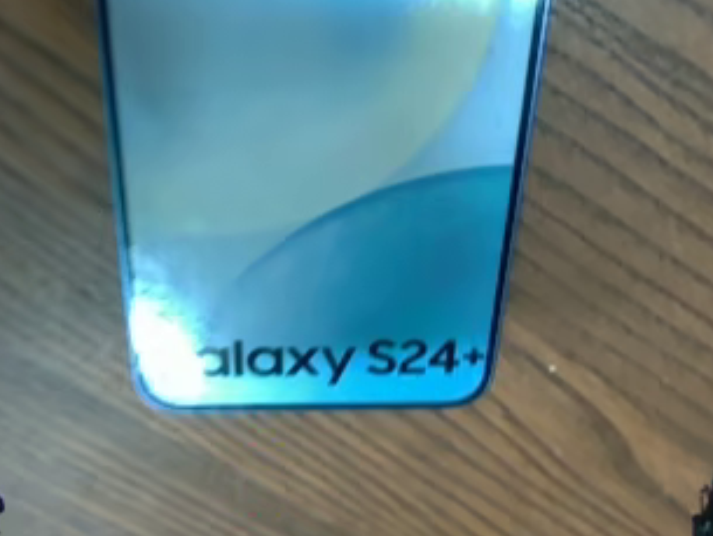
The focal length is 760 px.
Input: I'm trying to tell which is farther from the camera, the surface at <251, 52> or the surface at <421, 340>.
Output: surface at <421, 340>
Input: I'm trying to tell which is farther from the camera, the surface at <274, 450> or the surface at <246, 223>.
Output: surface at <274, 450>
Input: I'm trying to tell which is farther from the camera, the surface at <99, 354> or the surface at <464, 179>.
Output: surface at <99, 354>
Input: how far the surface at <99, 354> from the surface at <421, 340>
Report lengths in inches. Just the number.
Output: 2.7
